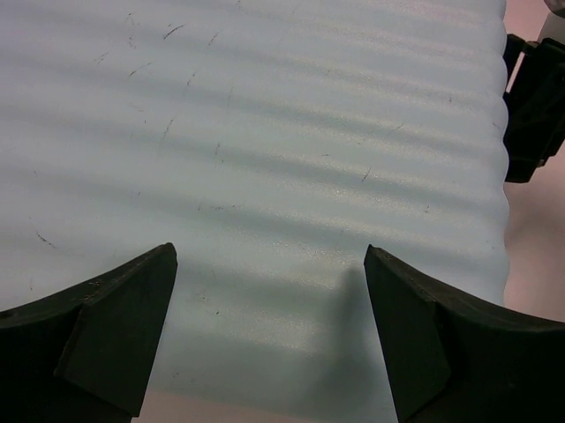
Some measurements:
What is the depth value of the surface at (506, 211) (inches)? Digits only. 7
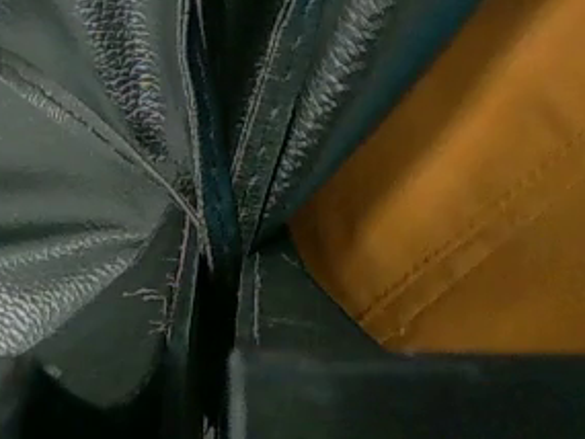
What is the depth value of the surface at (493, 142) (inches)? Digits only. 6
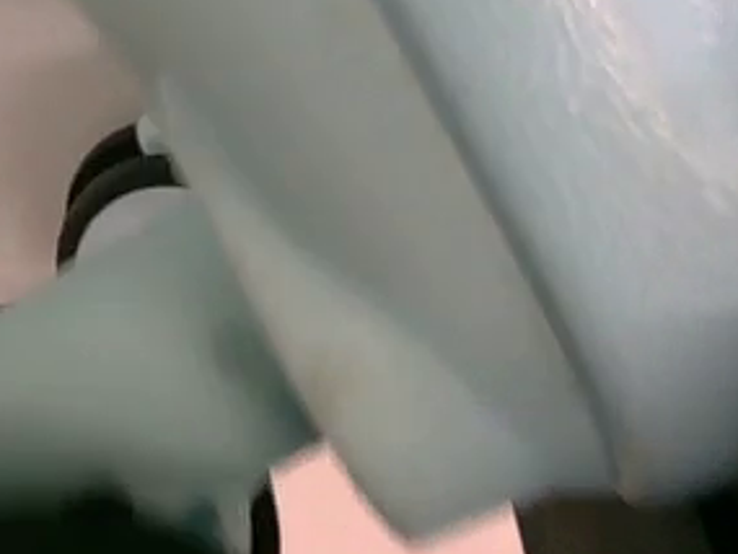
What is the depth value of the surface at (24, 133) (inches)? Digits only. 11
